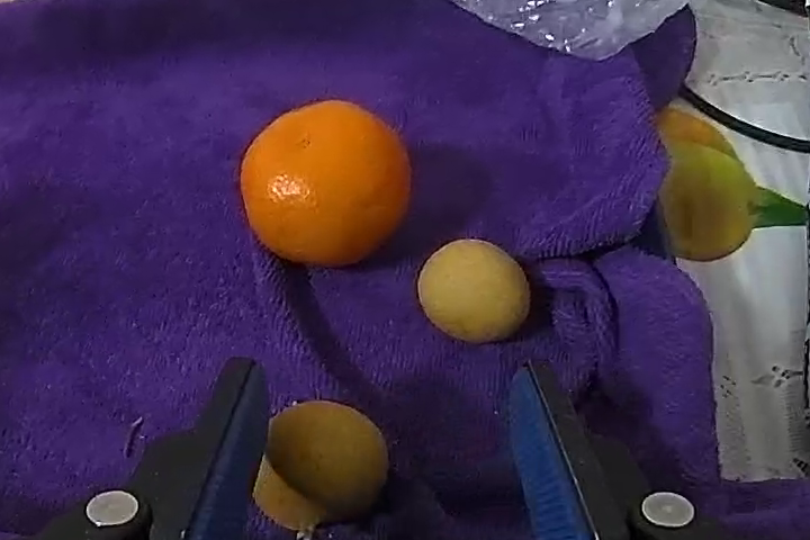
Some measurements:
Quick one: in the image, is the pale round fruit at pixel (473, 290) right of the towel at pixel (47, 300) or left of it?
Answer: Right.
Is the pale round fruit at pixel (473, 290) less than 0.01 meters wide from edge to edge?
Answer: No.
